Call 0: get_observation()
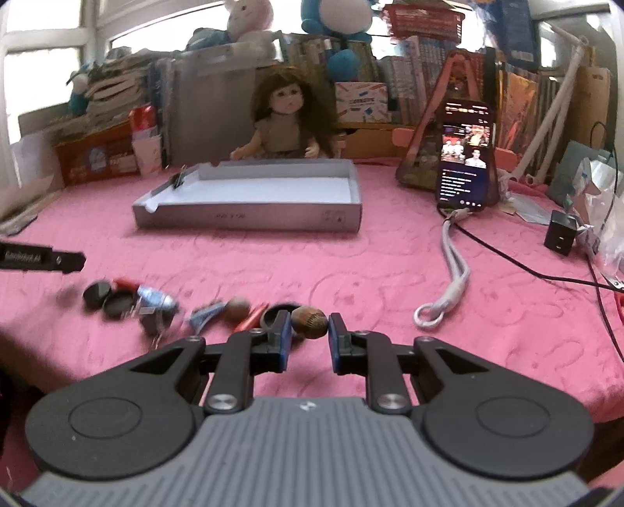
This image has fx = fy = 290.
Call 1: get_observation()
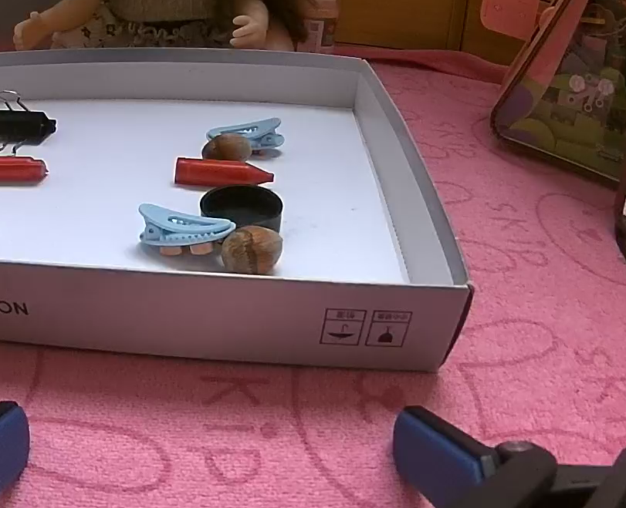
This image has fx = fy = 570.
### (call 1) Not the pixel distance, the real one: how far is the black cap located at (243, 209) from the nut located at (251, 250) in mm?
35

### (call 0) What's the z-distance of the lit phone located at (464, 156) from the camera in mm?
369

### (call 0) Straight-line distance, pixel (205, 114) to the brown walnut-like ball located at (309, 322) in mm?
667

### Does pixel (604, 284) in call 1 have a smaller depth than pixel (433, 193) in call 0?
yes

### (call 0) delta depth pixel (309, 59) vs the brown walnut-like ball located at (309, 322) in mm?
473

